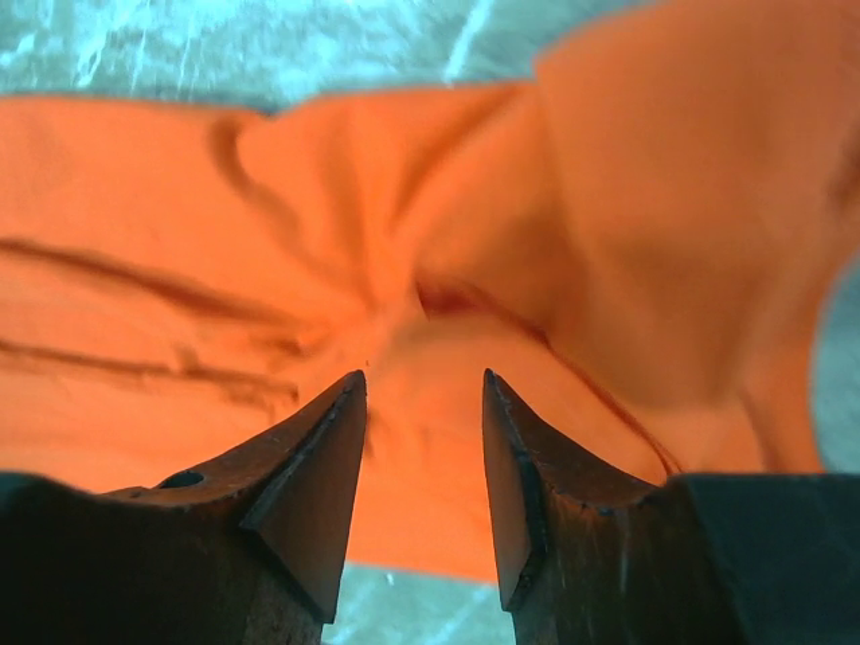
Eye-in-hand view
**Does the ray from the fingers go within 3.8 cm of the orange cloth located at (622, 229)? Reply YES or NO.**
NO

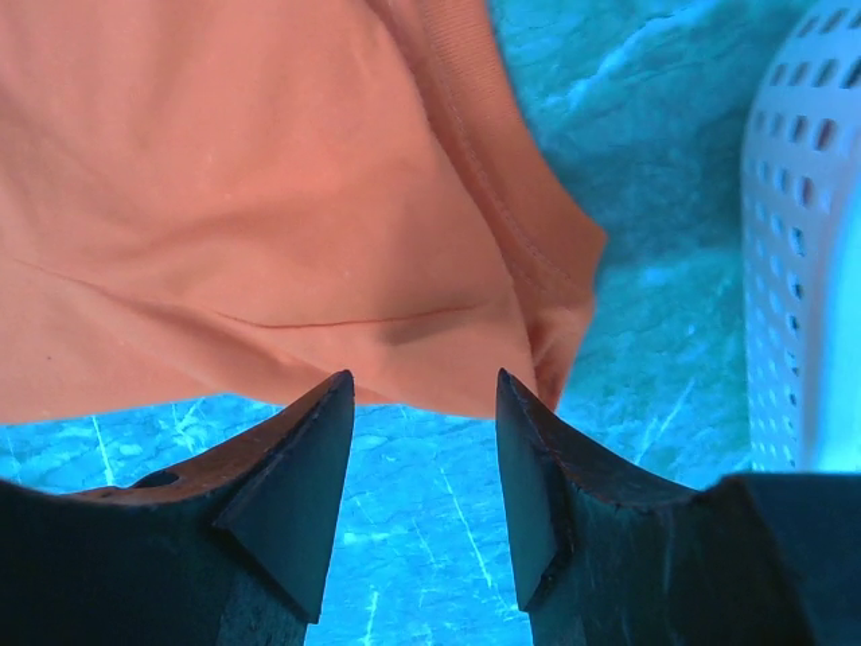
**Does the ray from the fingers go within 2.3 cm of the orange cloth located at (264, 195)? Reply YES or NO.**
NO

